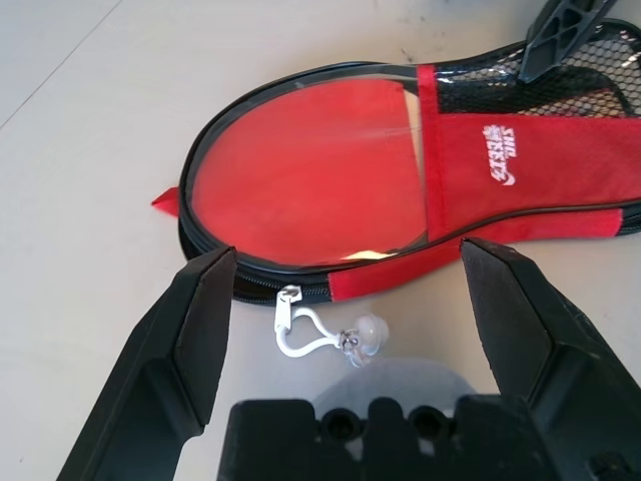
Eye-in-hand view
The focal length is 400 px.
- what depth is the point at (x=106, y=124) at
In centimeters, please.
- 32.3cm
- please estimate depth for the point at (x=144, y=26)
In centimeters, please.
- 39.2cm
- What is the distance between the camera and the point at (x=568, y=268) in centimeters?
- 19.8cm
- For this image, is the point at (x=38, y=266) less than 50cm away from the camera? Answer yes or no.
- Yes
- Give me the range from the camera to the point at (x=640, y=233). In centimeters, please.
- 20.0cm
